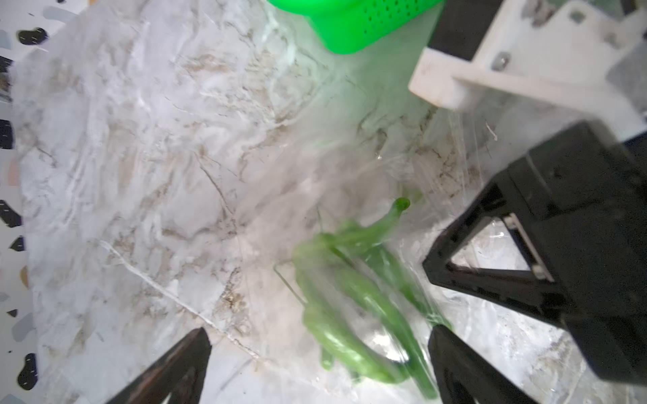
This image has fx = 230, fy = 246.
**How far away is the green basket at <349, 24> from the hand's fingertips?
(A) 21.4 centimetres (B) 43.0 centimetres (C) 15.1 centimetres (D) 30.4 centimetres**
(A) 21.4 centimetres

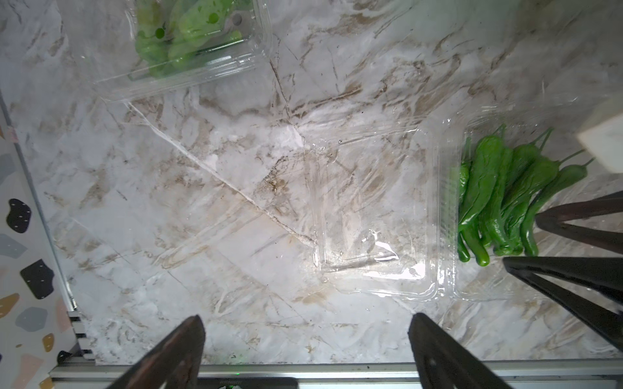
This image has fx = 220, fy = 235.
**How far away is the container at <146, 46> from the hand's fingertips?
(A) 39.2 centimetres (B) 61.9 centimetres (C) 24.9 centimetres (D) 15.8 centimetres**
(C) 24.9 centimetres

